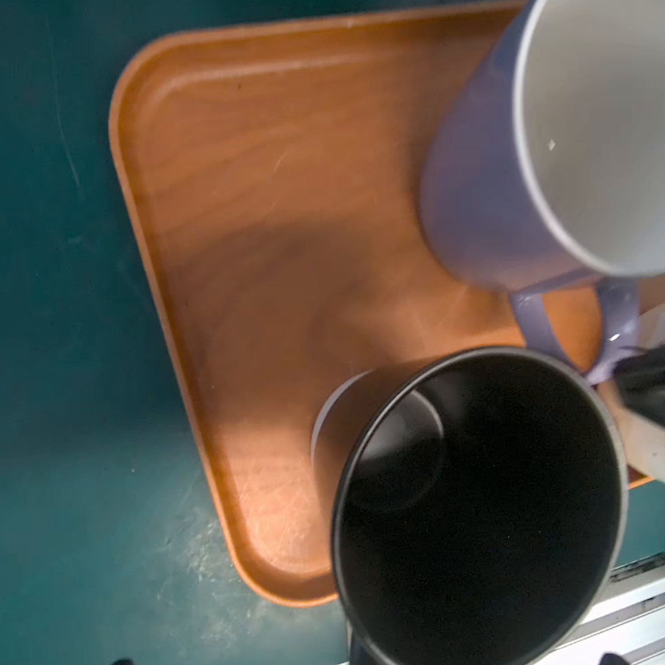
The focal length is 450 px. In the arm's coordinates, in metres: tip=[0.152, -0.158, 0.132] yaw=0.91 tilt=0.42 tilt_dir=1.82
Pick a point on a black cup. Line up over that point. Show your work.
Black cup: pixel (476, 517)
Where the gripper would land: (350, 599)
Offset right in the picture ≈ 0.062 m
Offset up in the picture ≈ -0.009 m (as if seen from straight overhead; perspective puts the point's pixel above the landing spot)
Picture right, in the arm's axes = (cos(yaw), sin(yaw)) = (cos(0.91), sin(0.91)) = (0.614, 0.790)
Picture up, in the arm's axes = (-sin(yaw), cos(yaw)) = (-0.790, 0.614)
Move = offset right × picture right + offset up × picture up = 0.062 × (0.614, 0.790) + (-0.009) × (-0.790, 0.614) = (0.045, 0.043) m
Target = tip + move = (0.152, -0.158) + (0.045, 0.043) = (0.197, -0.115) m
Distance to move = √(0.045² + 0.043²) = 0.062 m
Already lined up (within 0.02 m)? 0.062 ≥ 0.02, so no
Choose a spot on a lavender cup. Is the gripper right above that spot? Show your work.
Lavender cup: pixel (482, 202)
Where the gripper would land: (350, 599)
Offset right in the picture ≈ 0.054 m
Offset up in the picture ≈ 0.100 m
Picture right, in the arm's axes = (cos(yaw), sin(yaw)) = (cos(0.91), sin(0.91)) = (0.614, 0.790)
Picture up, in the arm's axes = (-sin(yaw), cos(yaw)) = (-0.790, 0.614)
Move = offset right × picture right + offset up × picture up = 0.054 × (0.614, 0.790) + 0.100 × (-0.790, 0.614) = (-0.046, 0.104) m
Target = tip + move = (0.152, -0.158) + (-0.046, 0.104) = (0.106, -0.054) m
Distance to move = √((-0.046)² + 0.104²) = 0.114 m
Lined up (within 0.02 m)? 0.114 ≥ 0.02, so no
